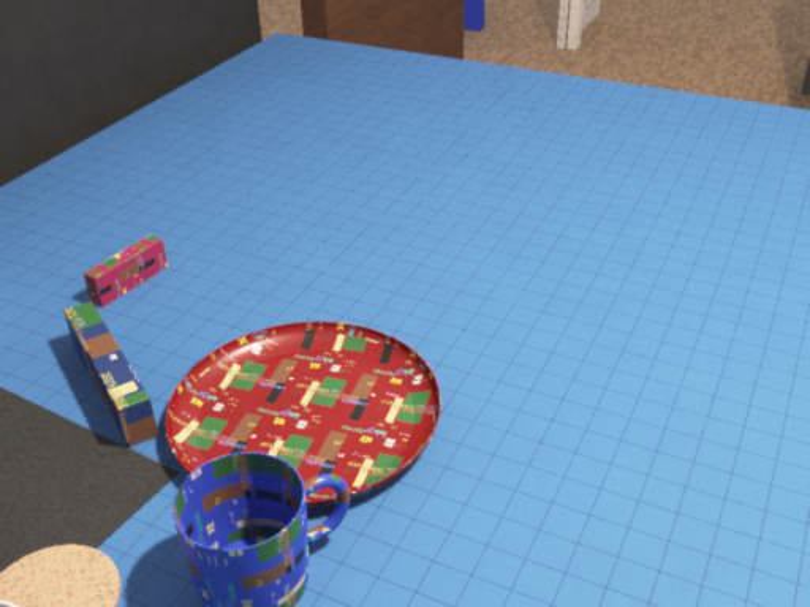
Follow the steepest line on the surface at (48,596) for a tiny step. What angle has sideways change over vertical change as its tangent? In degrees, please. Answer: 90
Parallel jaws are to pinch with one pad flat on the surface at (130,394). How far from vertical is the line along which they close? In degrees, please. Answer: 1
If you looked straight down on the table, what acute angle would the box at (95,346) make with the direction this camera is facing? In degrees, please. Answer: 31
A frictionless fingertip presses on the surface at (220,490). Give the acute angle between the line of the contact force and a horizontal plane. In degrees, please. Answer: 3
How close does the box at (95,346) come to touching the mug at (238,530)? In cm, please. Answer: 15
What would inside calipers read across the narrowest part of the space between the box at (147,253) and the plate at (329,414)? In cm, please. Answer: 18
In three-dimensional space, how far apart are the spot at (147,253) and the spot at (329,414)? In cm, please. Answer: 32
